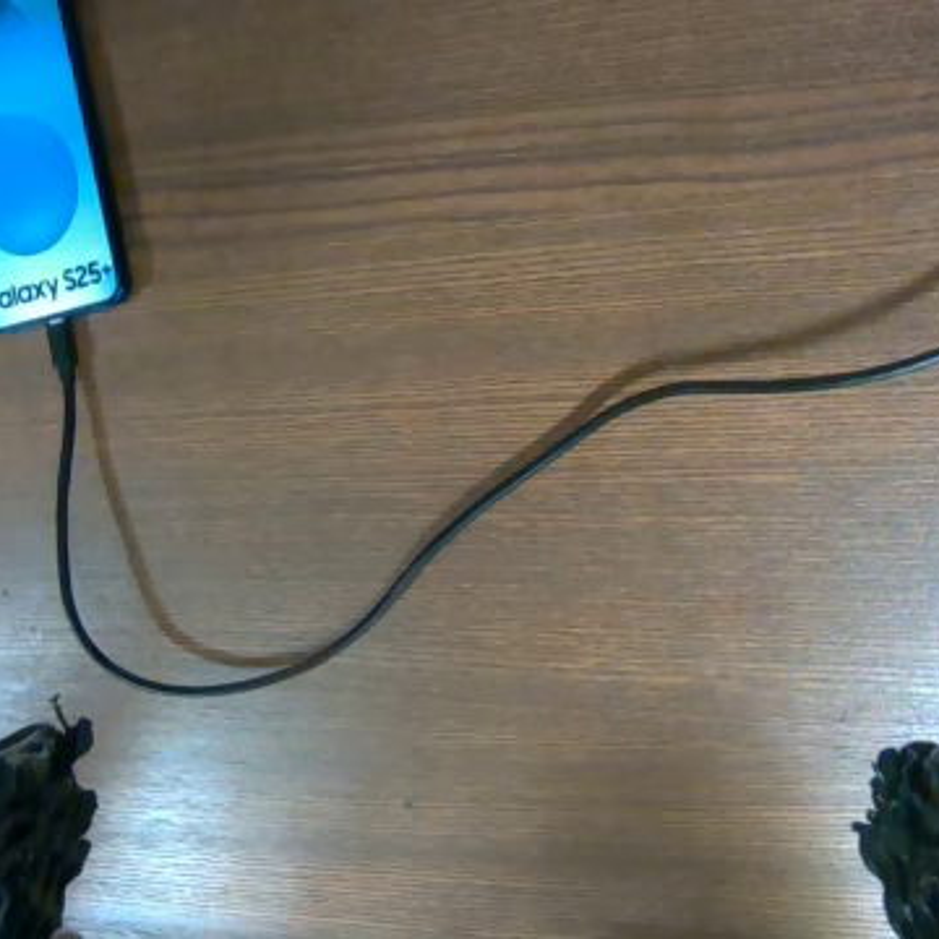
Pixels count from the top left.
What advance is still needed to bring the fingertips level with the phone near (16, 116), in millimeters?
302 mm

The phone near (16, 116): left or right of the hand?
Left

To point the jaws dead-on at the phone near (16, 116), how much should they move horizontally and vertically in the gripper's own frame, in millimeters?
Left by 196 mm; up by 60 mm

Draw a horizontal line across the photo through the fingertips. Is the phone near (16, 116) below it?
No

